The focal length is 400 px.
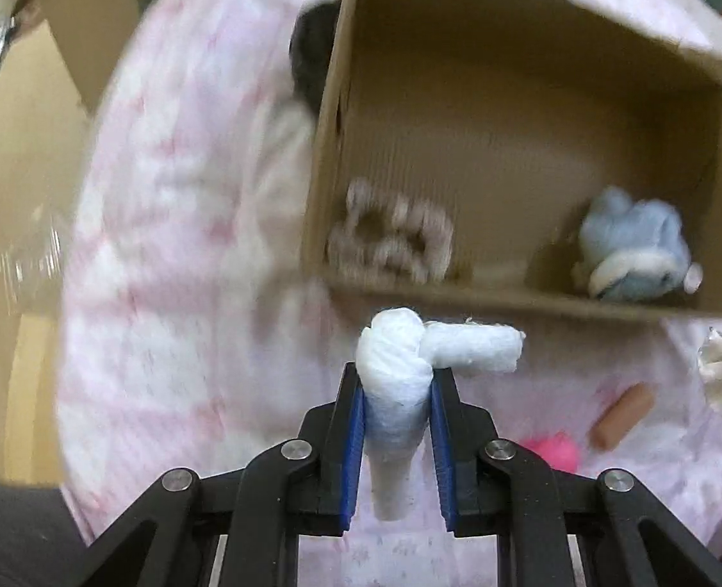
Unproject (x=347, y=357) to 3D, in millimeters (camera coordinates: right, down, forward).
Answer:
(-8, 36, 222)

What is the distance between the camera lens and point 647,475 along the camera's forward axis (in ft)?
0.65

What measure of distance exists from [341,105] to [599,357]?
233mm

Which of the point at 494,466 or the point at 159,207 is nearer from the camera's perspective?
the point at 494,466

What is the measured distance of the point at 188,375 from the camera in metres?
0.21

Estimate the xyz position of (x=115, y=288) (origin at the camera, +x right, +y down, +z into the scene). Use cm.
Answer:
(-16.3, -0.1, 22.6)

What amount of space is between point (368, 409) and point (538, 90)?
0.28 m

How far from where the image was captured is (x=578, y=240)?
0.26 meters

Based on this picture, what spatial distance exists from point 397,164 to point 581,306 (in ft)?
0.50

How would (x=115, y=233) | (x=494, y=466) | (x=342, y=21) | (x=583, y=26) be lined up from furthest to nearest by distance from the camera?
(x=115, y=233) → (x=583, y=26) → (x=342, y=21) → (x=494, y=466)

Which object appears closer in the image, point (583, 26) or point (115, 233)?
point (583, 26)

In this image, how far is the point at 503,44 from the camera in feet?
0.73

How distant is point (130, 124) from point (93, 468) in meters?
0.28

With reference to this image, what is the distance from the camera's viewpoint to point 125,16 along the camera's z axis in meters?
0.53

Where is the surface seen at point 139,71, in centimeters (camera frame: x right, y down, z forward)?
(-22.2, -21.0, 29.6)

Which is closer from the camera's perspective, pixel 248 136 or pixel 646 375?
pixel 646 375

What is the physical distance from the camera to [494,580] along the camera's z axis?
6.69 inches

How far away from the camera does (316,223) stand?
169 mm

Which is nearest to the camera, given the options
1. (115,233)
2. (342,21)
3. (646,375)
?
(342,21)

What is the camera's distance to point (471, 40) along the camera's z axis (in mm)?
225

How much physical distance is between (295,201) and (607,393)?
25.2cm

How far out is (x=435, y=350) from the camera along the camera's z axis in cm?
10.3

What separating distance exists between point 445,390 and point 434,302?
14.6 cm
